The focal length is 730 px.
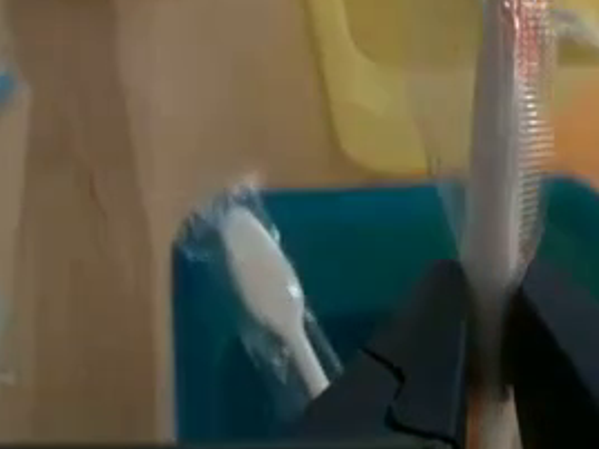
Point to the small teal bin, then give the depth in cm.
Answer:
(365, 262), 22.7 cm

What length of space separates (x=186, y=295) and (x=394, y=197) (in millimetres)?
62

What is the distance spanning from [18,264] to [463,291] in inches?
7.72

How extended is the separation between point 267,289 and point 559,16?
23.2cm

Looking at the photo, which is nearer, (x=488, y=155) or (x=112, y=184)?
(x=488, y=155)

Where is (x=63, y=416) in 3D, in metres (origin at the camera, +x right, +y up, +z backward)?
(-0.067, -0.055, -0.231)

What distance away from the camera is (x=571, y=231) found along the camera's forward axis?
0.698ft

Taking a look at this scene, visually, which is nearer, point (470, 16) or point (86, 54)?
point (86, 54)

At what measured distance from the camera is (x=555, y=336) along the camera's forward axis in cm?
7.5

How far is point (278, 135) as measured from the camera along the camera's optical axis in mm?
289

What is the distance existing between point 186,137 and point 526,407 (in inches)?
8.62

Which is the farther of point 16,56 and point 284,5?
point 284,5

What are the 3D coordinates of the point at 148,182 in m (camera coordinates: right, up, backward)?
(-0.053, 0.016, -0.274)

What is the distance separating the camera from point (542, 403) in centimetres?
7.7

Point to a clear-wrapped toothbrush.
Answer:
[510, 72]

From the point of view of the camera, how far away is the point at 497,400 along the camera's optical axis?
0.094 metres

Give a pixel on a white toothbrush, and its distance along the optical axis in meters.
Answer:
(269, 295), 0.180 meters

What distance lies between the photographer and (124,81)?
0.971ft

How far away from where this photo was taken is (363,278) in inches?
9.17

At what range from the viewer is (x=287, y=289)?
7.10 inches
